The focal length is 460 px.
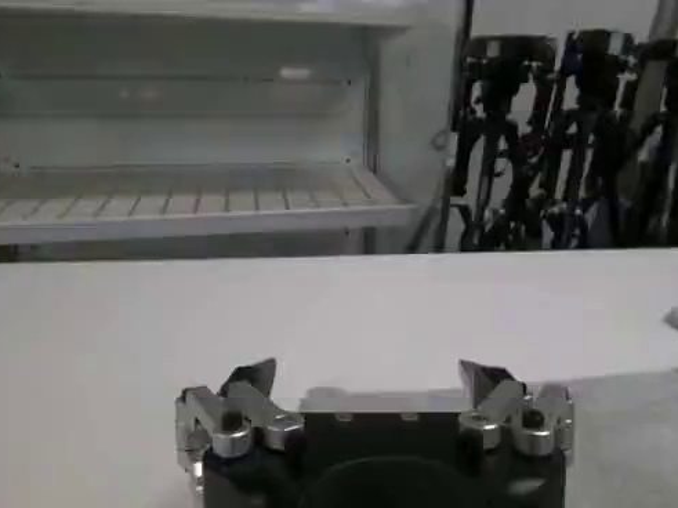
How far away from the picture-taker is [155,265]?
50.1cm

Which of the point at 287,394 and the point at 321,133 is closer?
the point at 287,394

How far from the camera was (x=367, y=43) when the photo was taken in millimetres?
1131

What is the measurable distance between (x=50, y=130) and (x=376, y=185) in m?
0.780

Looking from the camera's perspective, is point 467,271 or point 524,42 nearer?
point 467,271

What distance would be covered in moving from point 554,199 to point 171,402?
1074 mm

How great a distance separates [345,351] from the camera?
1.196 feet

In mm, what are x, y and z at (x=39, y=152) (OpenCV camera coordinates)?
(-717, -243, 1088)

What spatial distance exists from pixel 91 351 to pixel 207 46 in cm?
91.9

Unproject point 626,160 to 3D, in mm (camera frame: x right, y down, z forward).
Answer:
(807, -262, 1272)

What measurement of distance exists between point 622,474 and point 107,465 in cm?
29.6

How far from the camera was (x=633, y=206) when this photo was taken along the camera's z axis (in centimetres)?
133.0

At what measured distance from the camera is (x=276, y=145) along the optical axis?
1.188 m

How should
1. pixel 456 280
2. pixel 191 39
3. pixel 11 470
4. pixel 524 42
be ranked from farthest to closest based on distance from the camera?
1. pixel 191 39
2. pixel 524 42
3. pixel 456 280
4. pixel 11 470

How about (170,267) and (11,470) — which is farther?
(170,267)

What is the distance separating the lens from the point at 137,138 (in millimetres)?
1119

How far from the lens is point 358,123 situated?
3.941 ft

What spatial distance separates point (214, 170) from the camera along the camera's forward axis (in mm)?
1131

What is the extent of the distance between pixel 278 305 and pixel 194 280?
102 millimetres

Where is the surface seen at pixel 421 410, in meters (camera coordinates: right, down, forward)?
(0.056, 0.106, 0.305)

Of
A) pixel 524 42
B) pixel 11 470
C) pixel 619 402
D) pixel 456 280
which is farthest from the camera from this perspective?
pixel 524 42

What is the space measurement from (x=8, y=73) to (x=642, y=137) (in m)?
1.598

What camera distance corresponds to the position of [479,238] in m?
1.100
